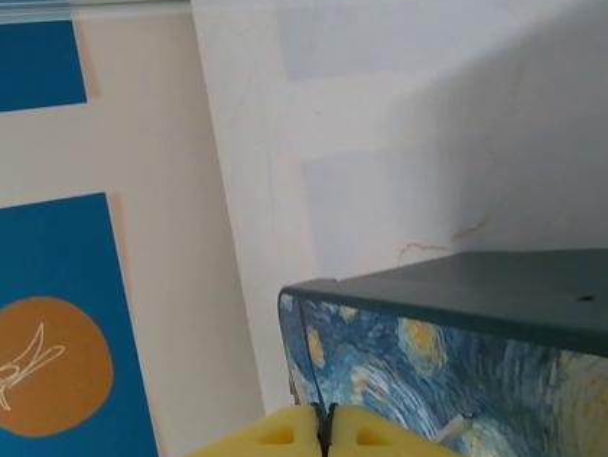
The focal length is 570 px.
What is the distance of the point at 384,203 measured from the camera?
0.911 feet

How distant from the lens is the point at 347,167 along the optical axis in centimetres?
31.4

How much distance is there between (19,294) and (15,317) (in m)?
0.027

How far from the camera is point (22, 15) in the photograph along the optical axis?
25.39 inches

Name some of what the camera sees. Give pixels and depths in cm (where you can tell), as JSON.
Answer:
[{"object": "painted box", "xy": [555, 378]}, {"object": "key", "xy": [322, 415], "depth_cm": 8.5}]

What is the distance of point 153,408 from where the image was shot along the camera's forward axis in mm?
696

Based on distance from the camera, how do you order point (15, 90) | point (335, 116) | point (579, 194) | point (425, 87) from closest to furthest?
1. point (579, 194)
2. point (425, 87)
3. point (335, 116)
4. point (15, 90)

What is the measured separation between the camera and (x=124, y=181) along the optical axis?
26.97 inches

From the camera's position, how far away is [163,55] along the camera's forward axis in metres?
0.696

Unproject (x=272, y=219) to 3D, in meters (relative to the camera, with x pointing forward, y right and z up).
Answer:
(0.478, -0.026, 0.008)

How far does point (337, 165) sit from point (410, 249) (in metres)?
0.086

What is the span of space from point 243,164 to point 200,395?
0.325 meters

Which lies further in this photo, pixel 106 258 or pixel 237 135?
pixel 106 258

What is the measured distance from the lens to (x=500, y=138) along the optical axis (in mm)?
189

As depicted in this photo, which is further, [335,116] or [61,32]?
[61,32]

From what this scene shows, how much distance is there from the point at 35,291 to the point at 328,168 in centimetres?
46.5

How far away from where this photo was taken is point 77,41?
2.191 ft

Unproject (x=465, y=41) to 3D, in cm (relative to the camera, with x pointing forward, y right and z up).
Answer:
(19.7, 5.7, 6.6)
